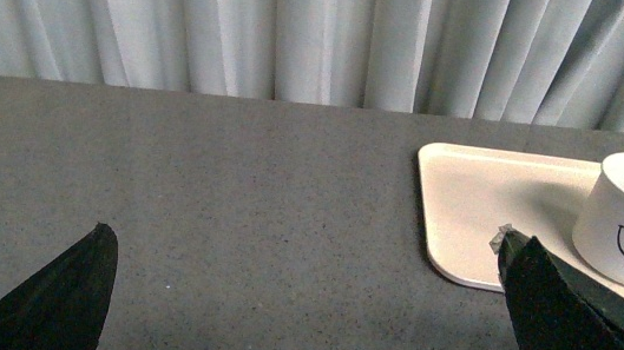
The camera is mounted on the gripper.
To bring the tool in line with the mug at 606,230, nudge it right.
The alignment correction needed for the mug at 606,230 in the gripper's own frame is 27.9 cm to the right and 18.7 cm down.
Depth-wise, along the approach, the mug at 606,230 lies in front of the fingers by 22.2 cm.
